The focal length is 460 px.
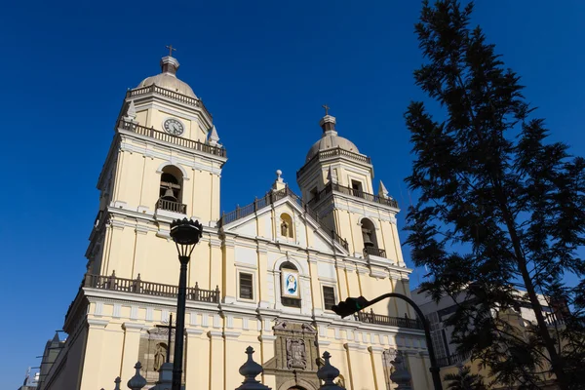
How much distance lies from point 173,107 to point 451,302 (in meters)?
22.8

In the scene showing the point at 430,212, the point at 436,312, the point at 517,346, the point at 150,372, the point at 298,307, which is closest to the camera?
the point at 517,346

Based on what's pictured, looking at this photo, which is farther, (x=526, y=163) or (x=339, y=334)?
(x=339, y=334)

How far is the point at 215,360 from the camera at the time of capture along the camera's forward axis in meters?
18.2

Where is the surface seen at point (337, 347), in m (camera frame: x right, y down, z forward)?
(2.16, 7.27, 21.75)

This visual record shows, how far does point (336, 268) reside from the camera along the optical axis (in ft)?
80.1

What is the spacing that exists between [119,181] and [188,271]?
5065mm

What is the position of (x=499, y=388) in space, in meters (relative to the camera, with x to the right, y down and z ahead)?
(9.98, 9.32, 21.98)

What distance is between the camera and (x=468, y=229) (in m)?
10.4

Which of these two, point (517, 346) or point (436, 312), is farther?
point (436, 312)

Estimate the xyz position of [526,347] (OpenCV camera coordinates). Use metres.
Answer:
(4.73, 3.09, 9.24)

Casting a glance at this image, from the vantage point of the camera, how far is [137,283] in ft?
59.2

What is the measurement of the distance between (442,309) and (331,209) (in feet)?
40.1

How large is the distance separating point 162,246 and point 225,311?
396 centimetres

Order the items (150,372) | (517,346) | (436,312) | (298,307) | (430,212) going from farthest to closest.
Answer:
(436,312)
(298,307)
(150,372)
(430,212)
(517,346)

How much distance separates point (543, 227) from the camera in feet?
32.6

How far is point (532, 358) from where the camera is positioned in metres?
9.18

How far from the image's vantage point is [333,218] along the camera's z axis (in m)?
26.5

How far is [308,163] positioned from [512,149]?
2073 centimetres

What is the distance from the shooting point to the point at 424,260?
34.9 feet

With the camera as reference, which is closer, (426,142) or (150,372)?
(426,142)

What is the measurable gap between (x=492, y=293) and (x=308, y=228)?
1542 cm

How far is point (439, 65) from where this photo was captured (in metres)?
11.9
